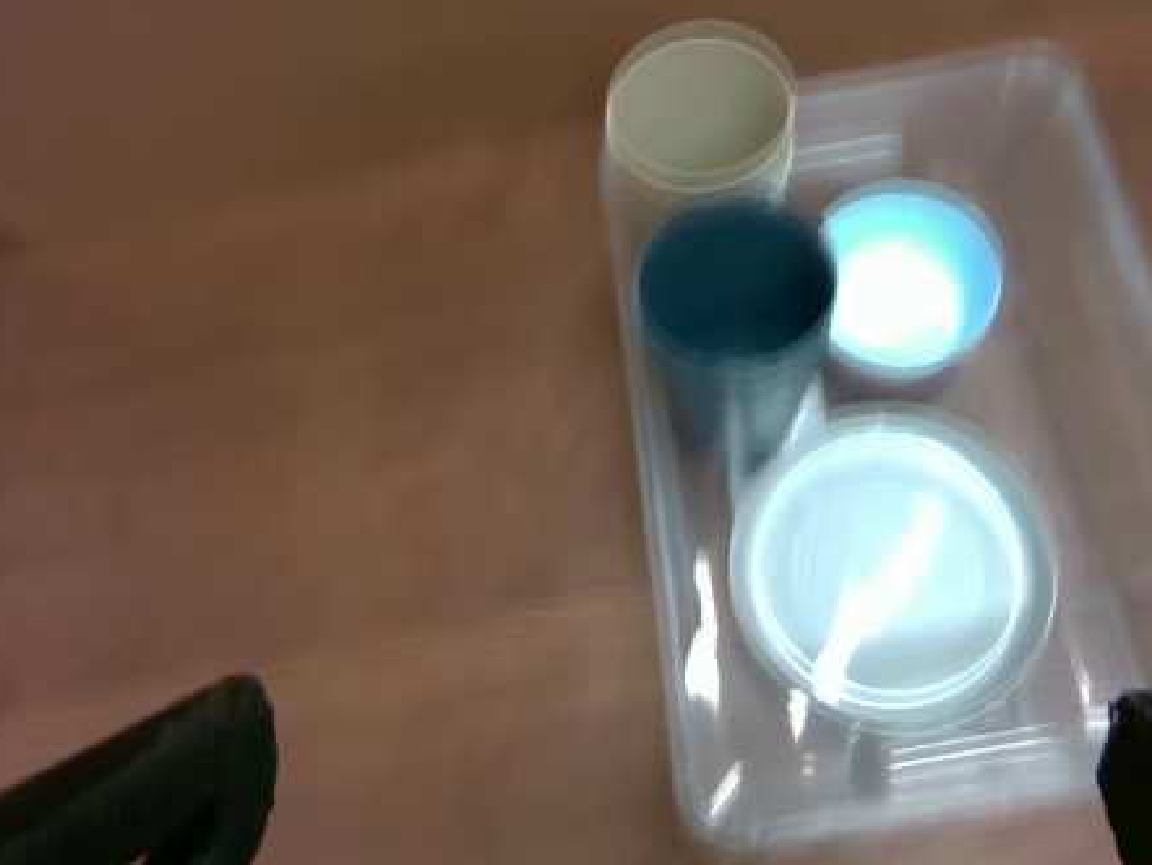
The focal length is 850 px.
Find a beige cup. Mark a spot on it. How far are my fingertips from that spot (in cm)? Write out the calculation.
Where the fingertips would meet: at (688, 721), depth ~ 9.5 cm
Beige cup: at (702, 105), depth ~ 43.7 cm
Forward = object depth - fingertip depth = 43.7 - 9.5 = 34.2 cm
Right of the fingertips ~ 0.4 cm
Down from the fingertips ~ -19.8 cm
Distance = sqrt(forward**2 + right**2 + down**2) = sqrt(34.2**2 + 0.4**2 + (-19.8)**2) = 39.5 cm
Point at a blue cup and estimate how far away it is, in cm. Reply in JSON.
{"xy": [736, 280], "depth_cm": 41.2}
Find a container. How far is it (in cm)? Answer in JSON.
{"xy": [1072, 389], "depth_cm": 54.4}
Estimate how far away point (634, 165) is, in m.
0.399
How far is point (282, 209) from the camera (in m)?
0.665
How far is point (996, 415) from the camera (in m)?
0.555
